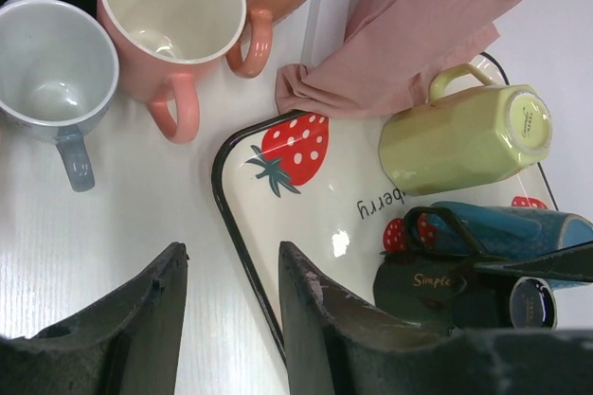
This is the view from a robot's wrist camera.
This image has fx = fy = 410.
Q: If the wrist camera were remounted upside down, on which side of the grey-blue mug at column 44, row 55 would the gripper show up in its photos, left or right?
Options: right | left
A: left
Q: Splitting the photo down the middle, which half would be safe to throw away if the grey-blue mug is needed, left or right?
Options: left | right
A: right
